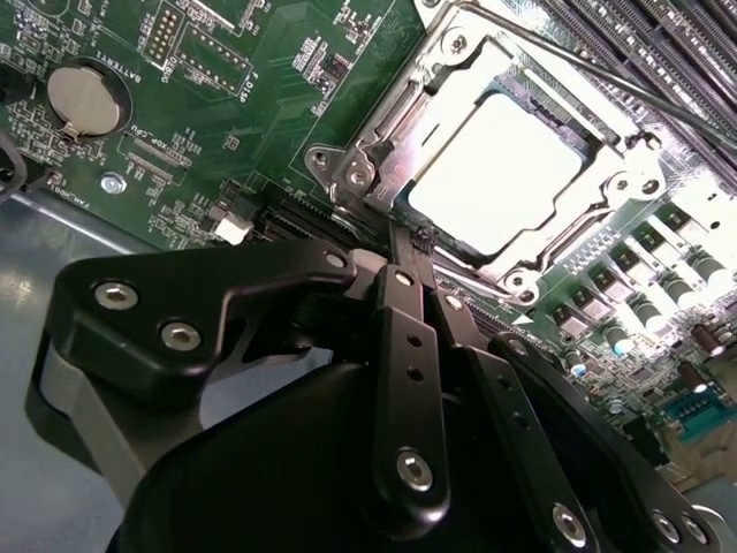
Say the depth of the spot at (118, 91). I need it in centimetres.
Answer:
13.2
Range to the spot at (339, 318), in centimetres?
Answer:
10.9
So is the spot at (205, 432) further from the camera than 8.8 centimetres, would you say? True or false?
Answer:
false
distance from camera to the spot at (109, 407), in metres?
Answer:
0.066
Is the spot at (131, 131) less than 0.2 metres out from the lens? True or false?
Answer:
true
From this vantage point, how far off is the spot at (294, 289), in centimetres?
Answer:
9.8
